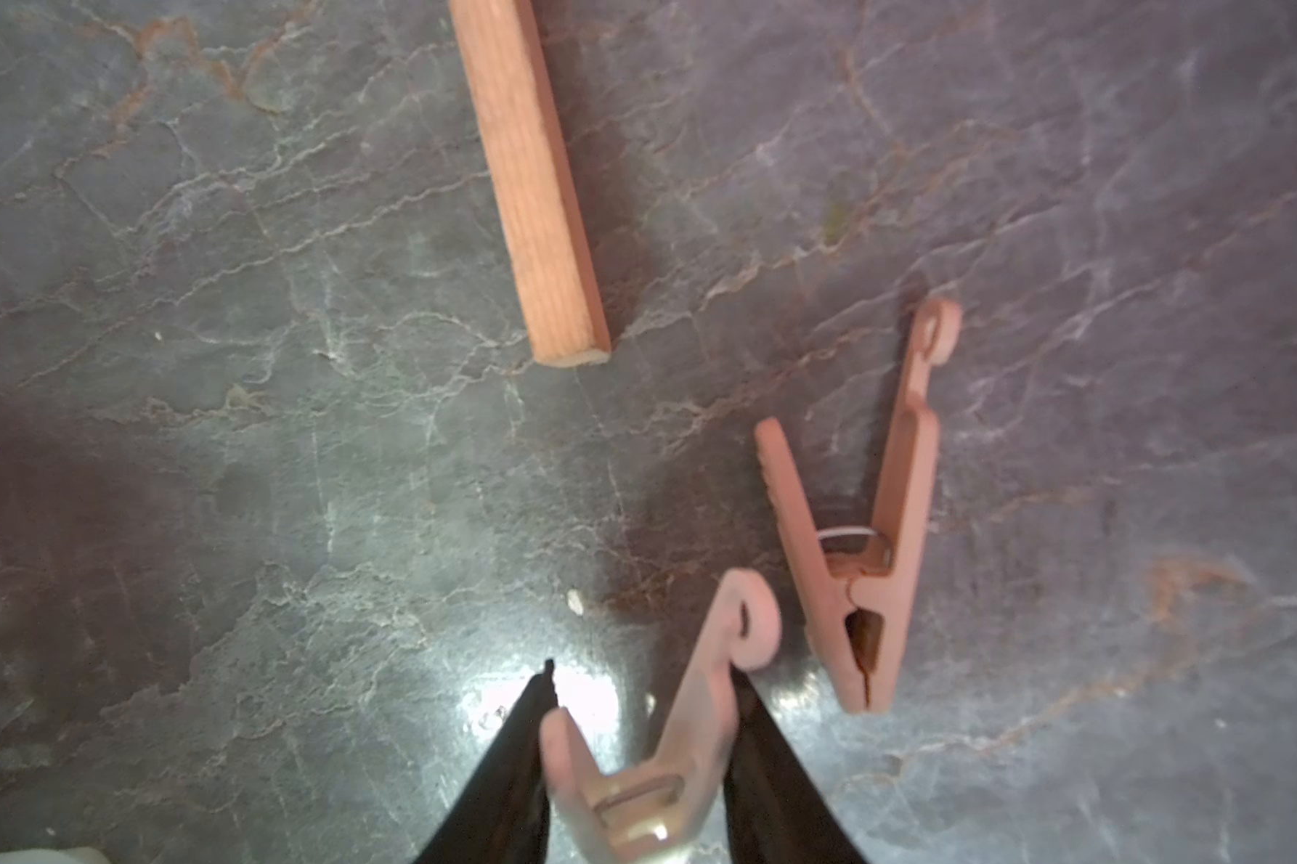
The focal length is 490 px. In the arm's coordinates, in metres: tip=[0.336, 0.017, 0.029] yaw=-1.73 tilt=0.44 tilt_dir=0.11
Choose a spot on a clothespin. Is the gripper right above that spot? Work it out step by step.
Clothespin: pixel (856, 591)
Spot straight below the gripper: (646, 654)
Offset right in the image ≈ 0.043 m
Offset up in the image ≈ 0.021 m
Image right, in the arm's axes = (cos(yaw), sin(yaw)) = (cos(-1.73), sin(-1.73)) = (-0.159, -0.987)
Image up, in the arm's axes = (-sin(yaw), cos(yaw)) = (0.987, -0.159)
Move = offset right × image right + offset up × image up = 0.043 × (-0.159, -0.987) + 0.021 × (0.987, -0.159) = (0.014, -0.046) m
New position = tip + move = (0.336, 0.017) + (0.014, -0.046) = (0.350, -0.029) m
Distance to move = √(0.014² + (-0.046)²) = 0.048 m
Lined up (within 0.02 m)? 0.048 ≥ 0.02, so no
